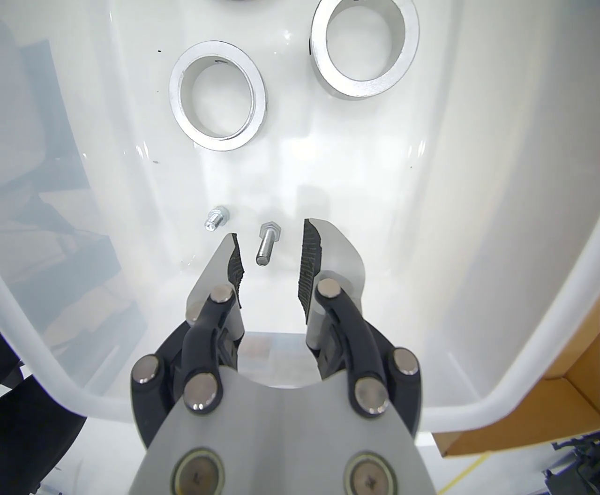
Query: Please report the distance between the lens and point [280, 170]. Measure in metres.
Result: About 0.141 m.
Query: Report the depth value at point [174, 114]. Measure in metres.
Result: About 0.115 m.
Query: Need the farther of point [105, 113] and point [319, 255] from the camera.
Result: Point [105, 113].
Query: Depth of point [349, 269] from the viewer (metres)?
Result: About 0.097 m.
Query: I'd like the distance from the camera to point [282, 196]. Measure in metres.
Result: About 0.148 m.
